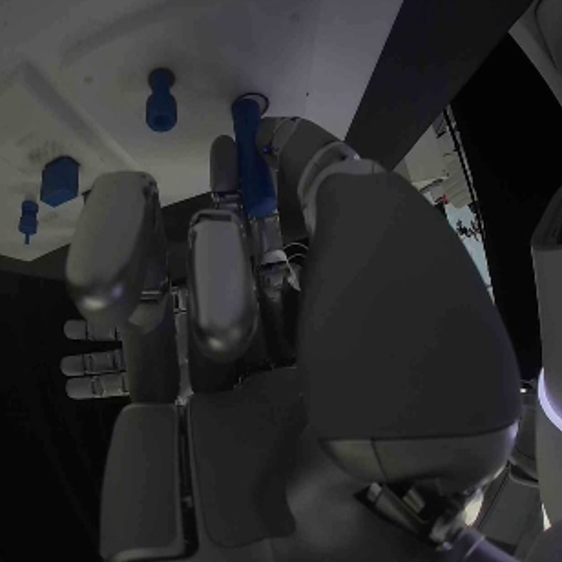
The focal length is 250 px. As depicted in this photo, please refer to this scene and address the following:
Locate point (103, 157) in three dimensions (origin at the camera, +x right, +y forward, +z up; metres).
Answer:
(-0.112, 0.123, 0.054)

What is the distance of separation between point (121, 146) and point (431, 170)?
1.893m

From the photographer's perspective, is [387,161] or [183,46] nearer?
[183,46]

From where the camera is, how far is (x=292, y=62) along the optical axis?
101 mm

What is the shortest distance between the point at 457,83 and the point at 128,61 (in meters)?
0.247

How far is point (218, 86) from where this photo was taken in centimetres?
10.3

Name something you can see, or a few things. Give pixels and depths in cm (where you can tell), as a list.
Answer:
- board (84, 141)
- blue peg (157, 99): 8.2 cm

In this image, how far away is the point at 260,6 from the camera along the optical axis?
2.71 inches

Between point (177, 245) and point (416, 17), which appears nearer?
point (416, 17)

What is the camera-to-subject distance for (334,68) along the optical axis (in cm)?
11.8

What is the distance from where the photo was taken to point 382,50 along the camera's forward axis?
109 millimetres

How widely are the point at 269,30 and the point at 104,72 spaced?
0.073 metres

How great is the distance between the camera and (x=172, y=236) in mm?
318

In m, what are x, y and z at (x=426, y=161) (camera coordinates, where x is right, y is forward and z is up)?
(1.047, 1.472, 0.663)

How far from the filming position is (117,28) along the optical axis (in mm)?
60

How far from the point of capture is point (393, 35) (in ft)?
0.326

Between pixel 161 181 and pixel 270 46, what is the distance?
127mm

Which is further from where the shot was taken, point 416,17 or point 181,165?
point 181,165
